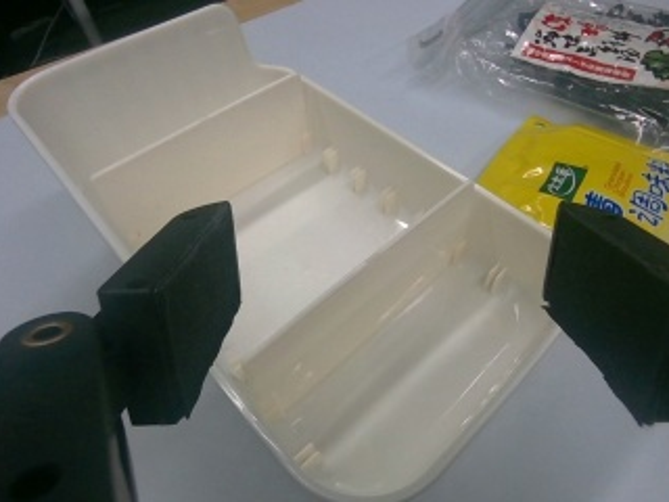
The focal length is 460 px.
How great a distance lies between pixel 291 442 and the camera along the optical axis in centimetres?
18.9

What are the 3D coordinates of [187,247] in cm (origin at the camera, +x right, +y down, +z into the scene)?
(-2.7, -0.1, 8.5)

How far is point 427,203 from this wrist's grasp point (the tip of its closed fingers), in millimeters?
138

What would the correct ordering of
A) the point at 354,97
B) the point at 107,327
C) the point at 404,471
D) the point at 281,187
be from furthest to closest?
the point at 354,97
the point at 281,187
the point at 404,471
the point at 107,327

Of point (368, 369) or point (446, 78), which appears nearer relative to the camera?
point (368, 369)

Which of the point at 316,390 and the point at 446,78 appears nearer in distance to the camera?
the point at 316,390

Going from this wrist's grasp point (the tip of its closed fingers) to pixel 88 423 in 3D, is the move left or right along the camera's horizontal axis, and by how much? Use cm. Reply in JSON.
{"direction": "left", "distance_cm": 4.1}

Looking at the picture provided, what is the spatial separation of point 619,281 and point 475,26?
0.37 meters

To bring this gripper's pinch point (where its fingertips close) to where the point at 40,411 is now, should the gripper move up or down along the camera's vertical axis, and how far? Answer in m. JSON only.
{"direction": "down", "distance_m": 0.024}

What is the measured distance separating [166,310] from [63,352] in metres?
0.01

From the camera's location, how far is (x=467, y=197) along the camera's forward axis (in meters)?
0.21

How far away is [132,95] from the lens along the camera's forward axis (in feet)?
0.79

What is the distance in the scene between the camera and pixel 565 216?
0.09m

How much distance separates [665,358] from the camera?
7.0 centimetres

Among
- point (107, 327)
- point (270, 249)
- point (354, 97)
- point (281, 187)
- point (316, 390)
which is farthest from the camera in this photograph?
point (354, 97)

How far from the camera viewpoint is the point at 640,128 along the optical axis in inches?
11.13

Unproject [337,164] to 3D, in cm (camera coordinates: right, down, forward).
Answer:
(0.2, -5.4, 28.5)

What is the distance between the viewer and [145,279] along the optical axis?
75 millimetres

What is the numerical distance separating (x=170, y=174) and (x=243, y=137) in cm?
4.6

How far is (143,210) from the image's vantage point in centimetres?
24.1

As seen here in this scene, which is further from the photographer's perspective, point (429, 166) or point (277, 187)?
point (277, 187)

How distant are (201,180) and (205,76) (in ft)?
0.20

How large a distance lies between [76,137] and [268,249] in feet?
0.36

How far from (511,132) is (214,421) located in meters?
0.26

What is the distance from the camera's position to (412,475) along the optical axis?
0.595 feet

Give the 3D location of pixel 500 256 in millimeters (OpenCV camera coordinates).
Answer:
(81, 3, 216)

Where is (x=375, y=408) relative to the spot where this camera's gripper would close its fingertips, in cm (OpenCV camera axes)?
(0.7, 7.4, 9.2)
